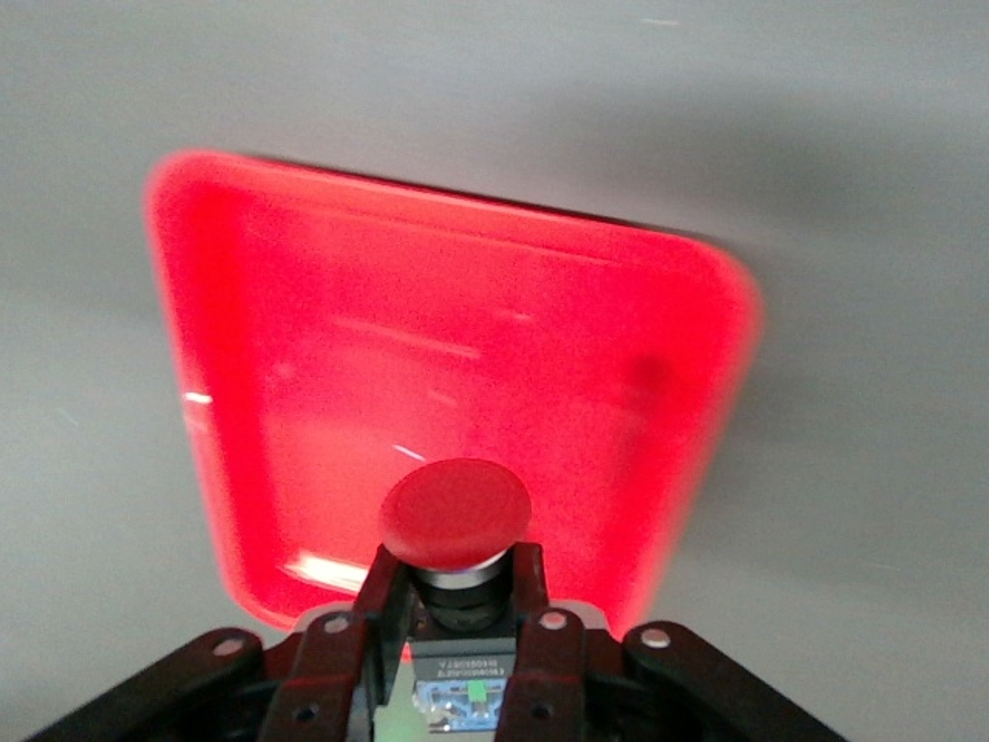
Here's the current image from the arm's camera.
- the red button observed depth (centimetres): 15.1
- grip width for the red button (centimetres): 3.8
- the red tray z-depth (centimetres): 30.9
